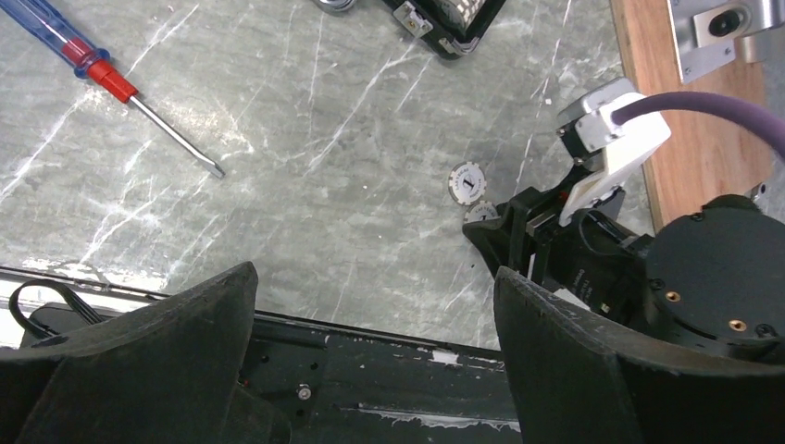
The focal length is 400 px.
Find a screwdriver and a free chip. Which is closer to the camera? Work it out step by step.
Screwdriver: pixel (102, 78), depth: about 24.3 cm
Free chip: pixel (467, 181), depth: about 36.8 cm
Comparison: 24.3 < 36.8
Closer: screwdriver
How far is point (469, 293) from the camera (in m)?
0.39
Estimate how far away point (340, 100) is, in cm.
31.8
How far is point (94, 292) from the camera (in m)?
0.27
